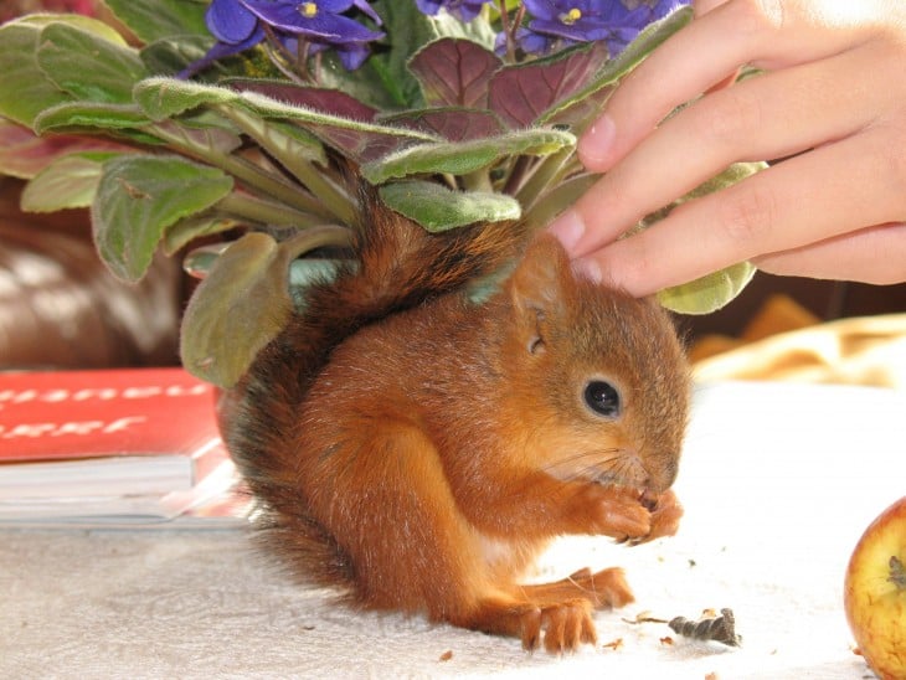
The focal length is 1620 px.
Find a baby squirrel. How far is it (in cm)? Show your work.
Location: (462, 427)
Opposite edges: (235, 405), (678, 449)
Size in pixels = √((678 - 235)² + (449 - 405)²) = 445 px
Real size ≈ 10.7 cm
Depth = focal length · real size / size in pixels = 1620 · 10.7 / 445 = 39.0 cm
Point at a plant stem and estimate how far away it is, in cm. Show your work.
Location: (245, 171)
Opposite edges: (150, 127), (333, 216)
Size in pixels = √((333 - 150)² + (216 - 127)²) = 203 px
Real size ≈ 5.0 cm
Depth = focal length · real size / size in pixels = 1620 · 5.0 / 203 = 39.9 cm
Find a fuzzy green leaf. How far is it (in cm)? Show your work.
Location: (466, 154)
Opposite edges: (361, 171), (572, 137)
Size in pixels = √((572 - 361)² + (171 - 137)²) = 214 px
Real size ≈ 4.4 cm
Depth = focal length · real size / size in pixels = 1620 · 4.4 / 214 = 33.3 cm
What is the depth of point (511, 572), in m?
0.401
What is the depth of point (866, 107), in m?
0.363
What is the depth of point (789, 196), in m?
0.363
